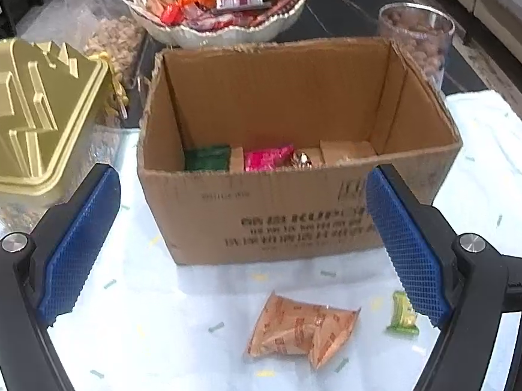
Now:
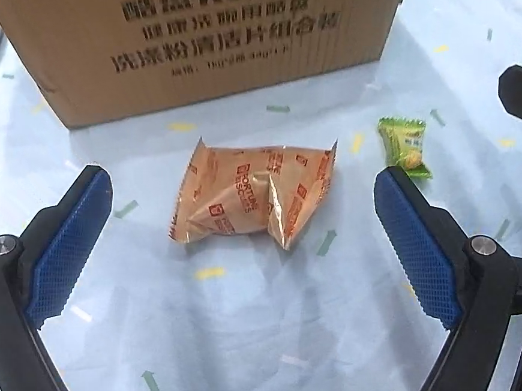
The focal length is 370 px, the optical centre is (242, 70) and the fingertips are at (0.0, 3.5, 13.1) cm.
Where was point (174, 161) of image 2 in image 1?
[252, 300]
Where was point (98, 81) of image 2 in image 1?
[210, 247]
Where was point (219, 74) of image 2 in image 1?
[293, 250]
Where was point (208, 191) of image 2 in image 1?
[275, 328]
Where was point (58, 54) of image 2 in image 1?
[188, 233]
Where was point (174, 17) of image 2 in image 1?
[272, 226]
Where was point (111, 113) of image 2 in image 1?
[211, 261]
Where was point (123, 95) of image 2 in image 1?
[224, 254]
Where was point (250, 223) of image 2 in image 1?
[297, 350]
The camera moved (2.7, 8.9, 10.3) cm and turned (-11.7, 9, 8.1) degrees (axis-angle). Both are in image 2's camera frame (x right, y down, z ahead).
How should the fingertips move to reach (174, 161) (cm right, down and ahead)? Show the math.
Same point in image 1: (252, 300)
Lens distortion: too large to triangulate
Depth by eye ≈ 21.5 cm
Right of the camera ≈ -4.1 cm
Down from the camera ≈ 5.5 cm
From the fingertips = (right, down, depth) - fingertips = (-4.1, 5.5, 21.5) - (0.0, 3.5, 13.1) = (-4.1, 2.0, 8.4) cm
Between the fingers? no
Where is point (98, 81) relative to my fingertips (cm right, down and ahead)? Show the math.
Same point in image 1: (210, 247)
Lens distortion: too large to triangulate
Depth by eye ≈ 20.2 cm
Right of the camera ≈ -8.4 cm
Down from the camera ≈ 0.7 cm
From the fingertips = (right, down, depth) - fingertips = (-8.4, 0.7, 20.2) - (0.0, 3.5, 13.1) = (-8.4, -2.8, 7.1) cm
Between the fingers? no
